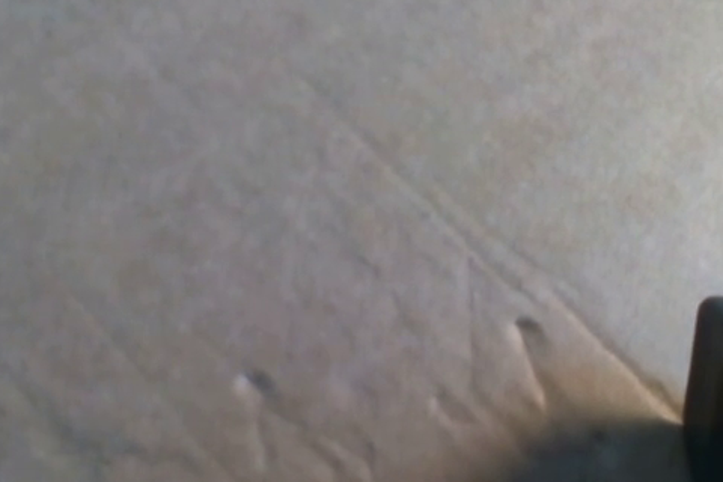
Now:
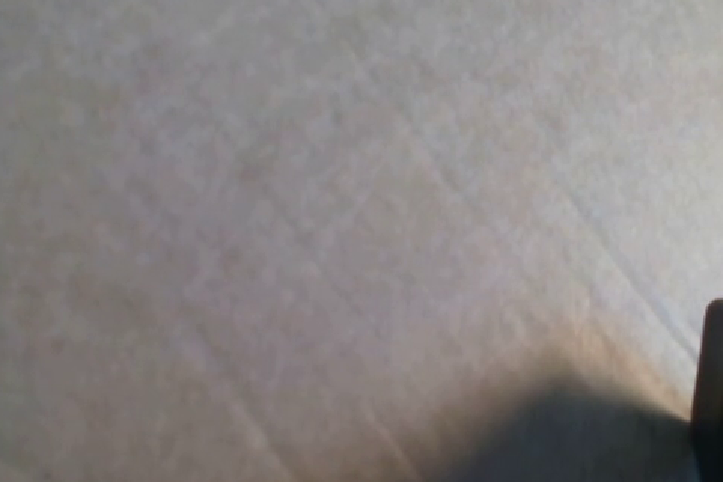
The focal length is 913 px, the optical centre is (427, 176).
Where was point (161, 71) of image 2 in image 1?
[159, 254]
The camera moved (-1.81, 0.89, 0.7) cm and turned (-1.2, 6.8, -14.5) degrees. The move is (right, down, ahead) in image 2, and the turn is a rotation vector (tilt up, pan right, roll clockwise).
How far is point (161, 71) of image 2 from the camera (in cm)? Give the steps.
Match in image 1: (159, 254)
Lens distortion: small
Corrected for the turn = (159, 254) rotated by (1.2, -6.8, 14.5) degrees = (29, 151)
Shift in x = 29 − 161 = -132 px
Pixels from centre = 29 − 427 = -398 px
Depth = (focal length × move right − pixels from centre × move ahead) ÷ shift = (913 × (-1.81) − (-398) × 0.7) ÷ (-132) = (-1652.53 − (-278.6)) ÷ (-132) = -1373.93 ÷ (-132) = 10.4 cm
